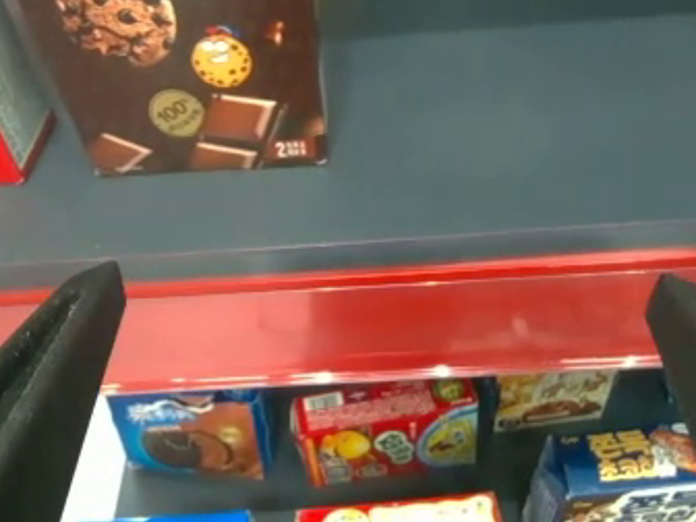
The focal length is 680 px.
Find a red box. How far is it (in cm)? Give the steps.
Location: (388, 427)
Edge pixels: (296, 440), (477, 416)
Size in the image = √((477 - 296)² + (440 - 416)²) = 183 px
Physical size ≈ 14.2 cm
Distance = focal length · physical size / size in the image = 680 · 14.2 / 183 = 52.8 cm
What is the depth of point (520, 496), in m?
0.541
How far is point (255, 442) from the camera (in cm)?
54.7
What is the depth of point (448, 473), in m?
0.559
